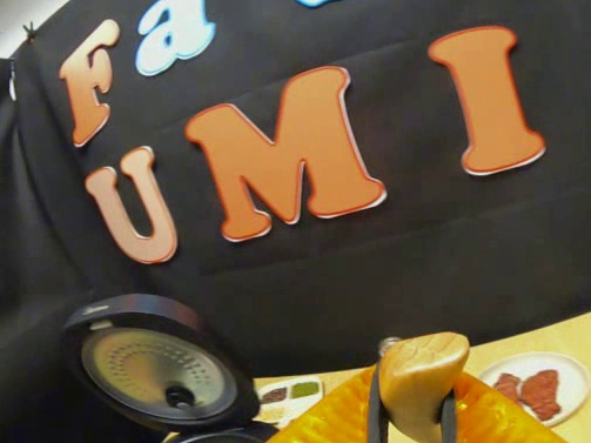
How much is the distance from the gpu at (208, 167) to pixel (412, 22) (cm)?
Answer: I can't spot any gpu.
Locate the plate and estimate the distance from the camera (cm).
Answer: (579, 374), 40.4 centimeters
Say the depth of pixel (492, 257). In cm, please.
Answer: Pixel (492, 257) sits about 61.7 centimeters away.
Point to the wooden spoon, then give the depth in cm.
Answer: (422, 374), 10.6 centimeters
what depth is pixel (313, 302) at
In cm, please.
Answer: 77.4 centimeters, roughly.
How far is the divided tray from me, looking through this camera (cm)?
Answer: Somewhere near 72.4 centimeters.
